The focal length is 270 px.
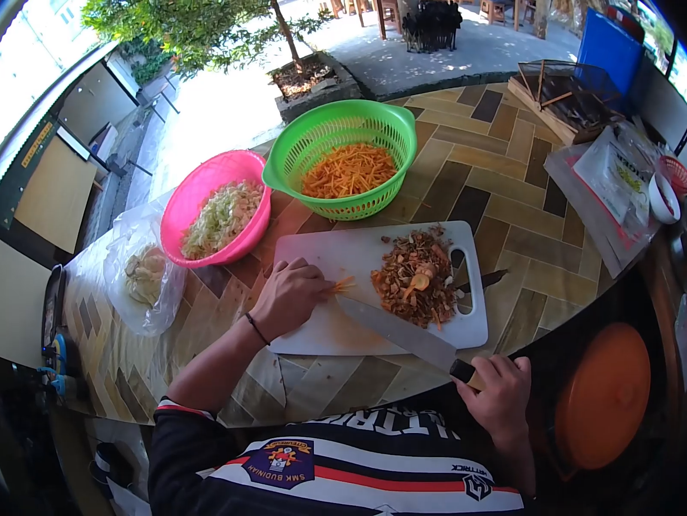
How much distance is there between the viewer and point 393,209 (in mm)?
448

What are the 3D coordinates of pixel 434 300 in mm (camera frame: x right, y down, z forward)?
(130, 61, 357)

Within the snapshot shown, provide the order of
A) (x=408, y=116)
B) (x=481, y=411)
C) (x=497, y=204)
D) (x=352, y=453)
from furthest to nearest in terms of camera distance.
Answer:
1. (x=497, y=204)
2. (x=408, y=116)
3. (x=481, y=411)
4. (x=352, y=453)

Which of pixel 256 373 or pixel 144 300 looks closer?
pixel 256 373

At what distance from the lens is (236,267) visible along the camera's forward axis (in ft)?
1.52

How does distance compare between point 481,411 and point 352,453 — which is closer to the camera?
point 352,453

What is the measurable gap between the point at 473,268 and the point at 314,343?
0.26 meters

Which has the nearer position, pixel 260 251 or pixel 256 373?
pixel 256 373

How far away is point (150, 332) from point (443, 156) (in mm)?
662

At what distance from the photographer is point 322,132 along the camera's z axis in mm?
464

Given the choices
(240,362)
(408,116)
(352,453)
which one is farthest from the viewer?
(408,116)

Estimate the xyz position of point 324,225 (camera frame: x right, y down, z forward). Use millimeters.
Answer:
(-34, -57, 463)

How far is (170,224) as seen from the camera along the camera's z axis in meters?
0.45

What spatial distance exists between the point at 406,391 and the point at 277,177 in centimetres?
36.0

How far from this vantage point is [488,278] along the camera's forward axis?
369 mm

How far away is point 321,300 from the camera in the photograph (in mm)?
386

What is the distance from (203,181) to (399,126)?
1.359 ft

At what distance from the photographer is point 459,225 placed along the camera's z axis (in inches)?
15.73

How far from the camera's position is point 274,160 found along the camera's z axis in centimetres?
38.2

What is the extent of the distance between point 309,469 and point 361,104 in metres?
0.50

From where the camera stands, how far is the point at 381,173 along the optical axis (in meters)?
0.43

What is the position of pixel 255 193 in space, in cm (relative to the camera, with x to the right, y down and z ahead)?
(-16.8, -12.3, 47.7)

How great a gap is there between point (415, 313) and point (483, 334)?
10.7 centimetres
